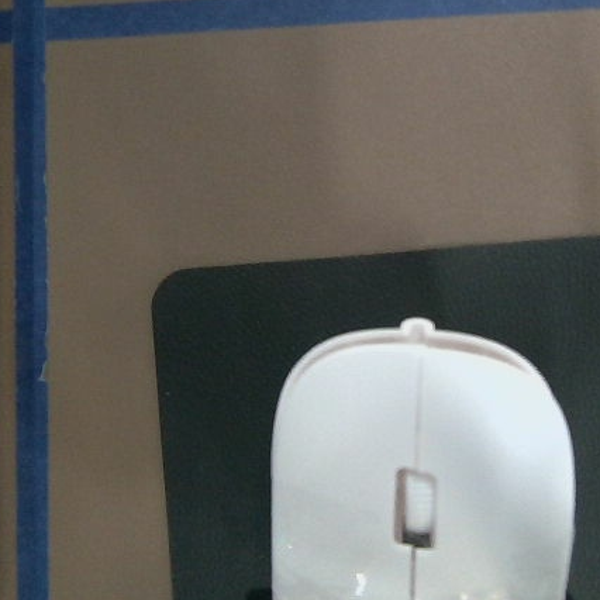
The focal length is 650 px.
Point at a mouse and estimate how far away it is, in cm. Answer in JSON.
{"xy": [421, 455], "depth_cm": 13.7}
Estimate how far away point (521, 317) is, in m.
0.18
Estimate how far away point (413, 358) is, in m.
0.14
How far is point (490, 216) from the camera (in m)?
0.18
